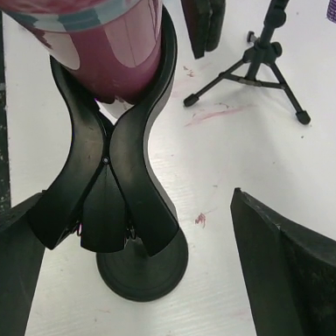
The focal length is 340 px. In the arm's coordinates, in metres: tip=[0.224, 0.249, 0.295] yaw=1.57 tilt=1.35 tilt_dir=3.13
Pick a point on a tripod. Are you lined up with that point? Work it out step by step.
Tripod: at (258, 58)
Spot straight below the gripper: (141, 201)
Error right in the picture: about 0.151 m
Error up in the picture: about 0.273 m
Picture right, in the arm's axes = (cos(yaw), sin(yaw)) = (cos(1.57), sin(1.57)) = (0.001, 1.000)
Picture up, in the arm's axes = (-sin(yaw), cos(yaw)) = (-1.000, 0.001)
Move = error right * picture right + error up * picture up = 0.151 * (0.001, 1.000) + 0.273 * (-1.000, 0.001) = (-0.273, 0.151) m
Goal = tip + move = (0.224, 0.249) + (-0.273, 0.151) = (-0.049, 0.400) m
Distance to move = sqrt((-0.273)^2 + 0.151^2) = 0.312 m
Lined up (within 0.02 m)? 0.312 >= 0.02, so no
